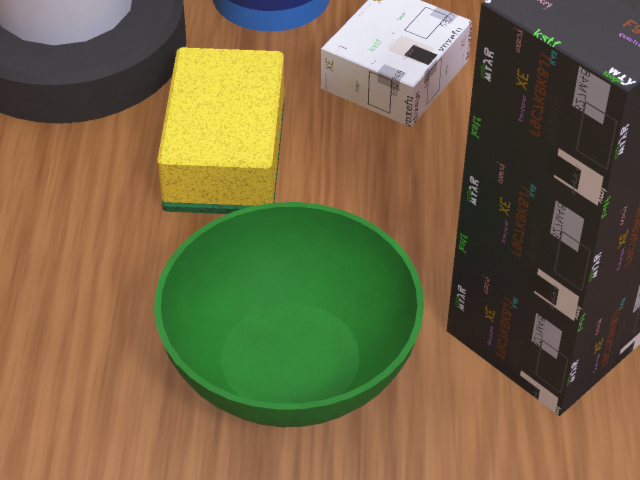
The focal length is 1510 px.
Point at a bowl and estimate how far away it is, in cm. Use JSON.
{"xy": [289, 312], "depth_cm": 71.2}
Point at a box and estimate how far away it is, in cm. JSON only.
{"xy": [395, 57], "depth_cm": 79.6}
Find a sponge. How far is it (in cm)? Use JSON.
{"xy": [222, 130], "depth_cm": 74.8}
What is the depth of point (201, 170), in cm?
73.7
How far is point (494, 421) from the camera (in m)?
0.676
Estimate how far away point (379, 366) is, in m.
0.678
